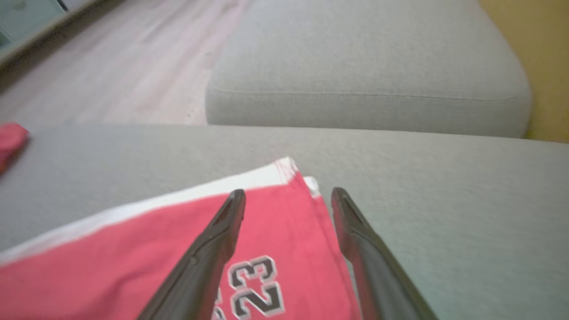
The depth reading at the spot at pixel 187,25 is 134.7 centimetres.
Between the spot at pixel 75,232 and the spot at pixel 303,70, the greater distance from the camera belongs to the spot at pixel 303,70.
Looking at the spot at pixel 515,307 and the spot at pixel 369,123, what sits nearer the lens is the spot at pixel 515,307.
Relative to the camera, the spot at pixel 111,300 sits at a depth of 15.3 centimetres.
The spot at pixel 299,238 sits 16.5 centimetres from the camera.
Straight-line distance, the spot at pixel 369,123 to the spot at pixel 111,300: 35.9 centimetres.
